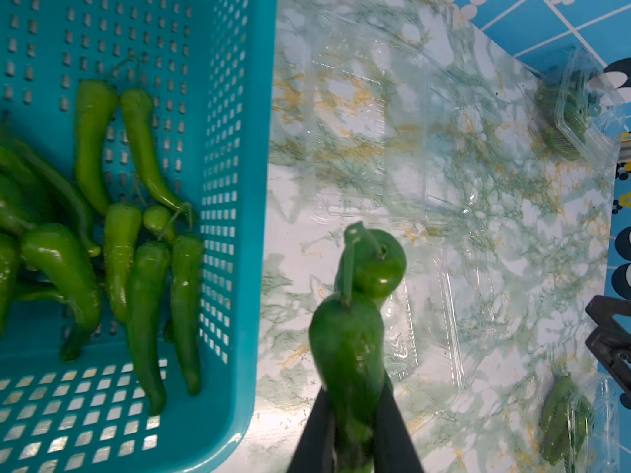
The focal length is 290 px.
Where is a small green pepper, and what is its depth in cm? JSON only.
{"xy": [52, 250], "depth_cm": 17.7}
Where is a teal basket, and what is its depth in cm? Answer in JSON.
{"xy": [38, 431], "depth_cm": 16.4}
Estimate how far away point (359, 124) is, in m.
0.337
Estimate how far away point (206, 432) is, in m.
0.173
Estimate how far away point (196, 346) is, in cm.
21.8
